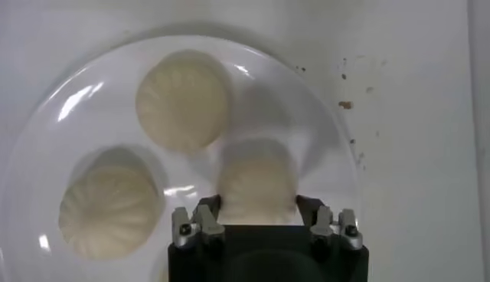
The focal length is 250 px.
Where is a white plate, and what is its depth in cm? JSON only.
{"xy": [82, 123], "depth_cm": 21.6}
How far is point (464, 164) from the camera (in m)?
0.274
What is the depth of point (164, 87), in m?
0.216
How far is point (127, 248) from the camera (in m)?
0.217
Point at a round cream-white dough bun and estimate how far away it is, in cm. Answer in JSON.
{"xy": [109, 207], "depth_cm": 21.2}
